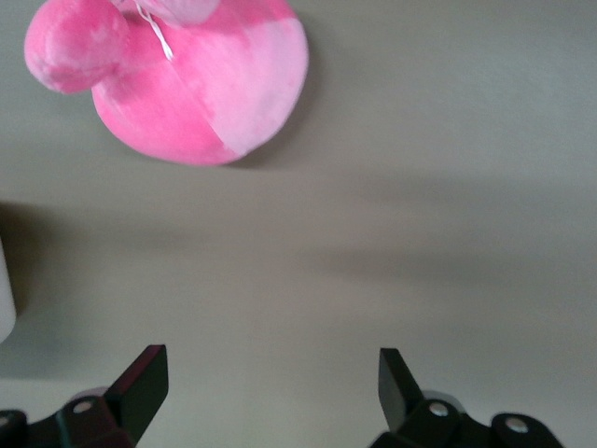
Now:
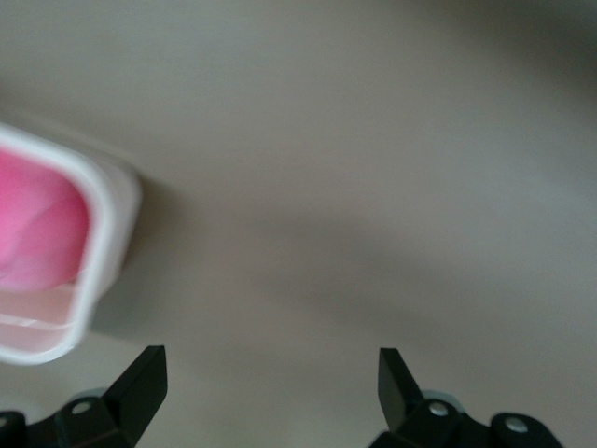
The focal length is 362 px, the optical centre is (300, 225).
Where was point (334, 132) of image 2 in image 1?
hidden
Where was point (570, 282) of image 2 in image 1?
[541, 175]
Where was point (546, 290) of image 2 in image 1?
[512, 195]
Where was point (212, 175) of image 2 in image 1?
[61, 183]
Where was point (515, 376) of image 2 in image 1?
[509, 311]
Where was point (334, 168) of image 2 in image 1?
hidden
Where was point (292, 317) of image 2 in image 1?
[214, 312]
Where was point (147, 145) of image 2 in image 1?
out of view
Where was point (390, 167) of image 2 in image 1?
hidden
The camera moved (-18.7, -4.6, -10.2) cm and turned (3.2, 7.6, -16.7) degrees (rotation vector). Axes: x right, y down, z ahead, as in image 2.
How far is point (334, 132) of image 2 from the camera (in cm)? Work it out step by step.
Match in image 1: hidden, so can't triangulate
Depth ≈ 46.9 cm
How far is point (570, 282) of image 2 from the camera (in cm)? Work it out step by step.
Match in image 1: (541, 175)
Lens distortion: small
Without the rotation = (541, 175) rotated by (-3.2, -7.6, 16.7) degrees = (478, 257)
Disparity in x = 478 - 570 = -92 px
Pixels from centre = 478 - 300 = 178 px
Depth = (focal length × move right - pixels from centre × move ahead) / disparity = (362 × (-18.7) - 178 × (-10.2)) / (-92) = (-6769.4 - (-1815.6)) / (-92) = -4953.8 / (-92) = 53.8 cm
